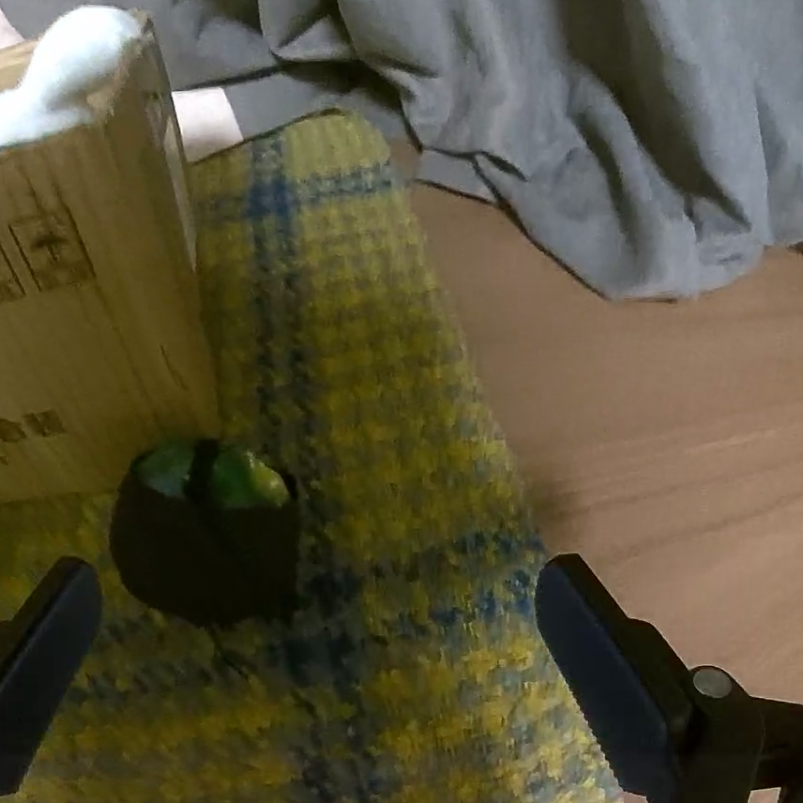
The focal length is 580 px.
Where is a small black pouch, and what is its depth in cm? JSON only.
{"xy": [206, 545], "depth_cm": 15.7}
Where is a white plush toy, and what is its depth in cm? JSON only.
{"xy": [56, 76], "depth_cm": 14.8}
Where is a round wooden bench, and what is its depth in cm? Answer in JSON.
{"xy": [732, 461], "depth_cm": 21.6}
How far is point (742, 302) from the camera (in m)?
0.276
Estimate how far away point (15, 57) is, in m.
0.201
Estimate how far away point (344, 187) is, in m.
0.359
